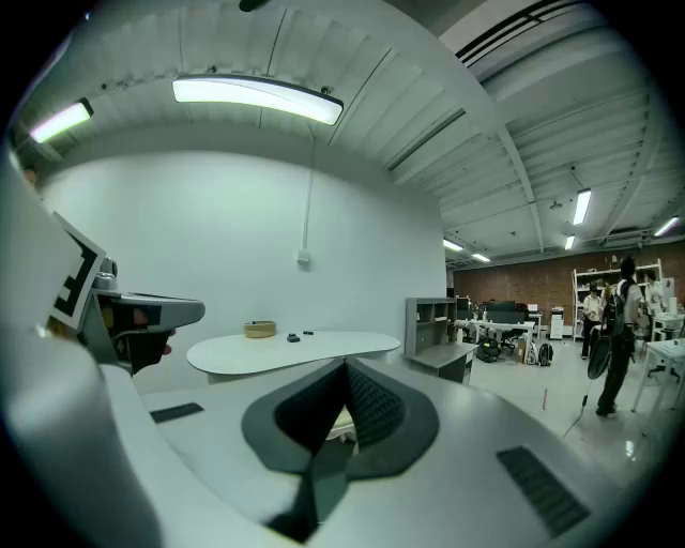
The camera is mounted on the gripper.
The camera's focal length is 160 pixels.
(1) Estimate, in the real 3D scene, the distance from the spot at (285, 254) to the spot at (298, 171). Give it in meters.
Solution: 0.76
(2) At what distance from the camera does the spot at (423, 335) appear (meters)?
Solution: 1.73
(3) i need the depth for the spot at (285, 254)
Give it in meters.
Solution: 1.17
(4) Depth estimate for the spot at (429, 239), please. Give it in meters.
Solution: 1.96
